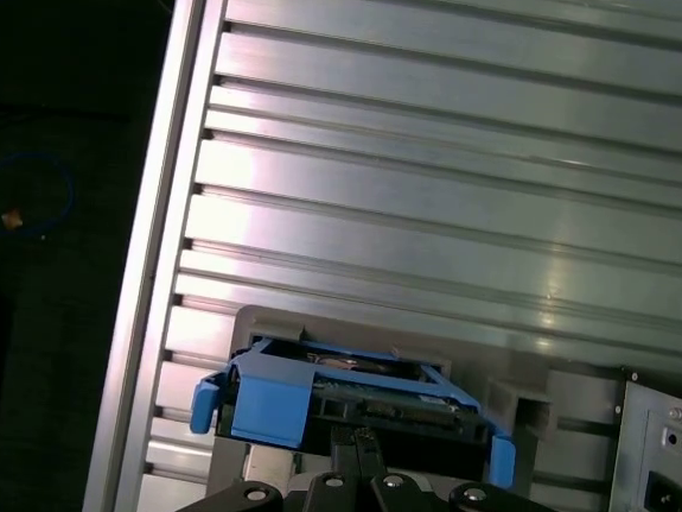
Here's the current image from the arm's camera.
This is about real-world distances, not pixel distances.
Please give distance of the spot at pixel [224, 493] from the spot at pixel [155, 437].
approx. 25.2cm
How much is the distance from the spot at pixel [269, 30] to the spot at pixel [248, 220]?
approx. 13.8cm
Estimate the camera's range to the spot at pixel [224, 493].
approx. 10.3cm
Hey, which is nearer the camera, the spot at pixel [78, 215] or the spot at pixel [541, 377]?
the spot at pixel [541, 377]
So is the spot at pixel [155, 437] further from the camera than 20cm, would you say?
yes
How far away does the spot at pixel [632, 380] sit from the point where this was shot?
approx. 31.8cm
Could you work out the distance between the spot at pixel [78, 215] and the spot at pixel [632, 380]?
approx. 116.1cm
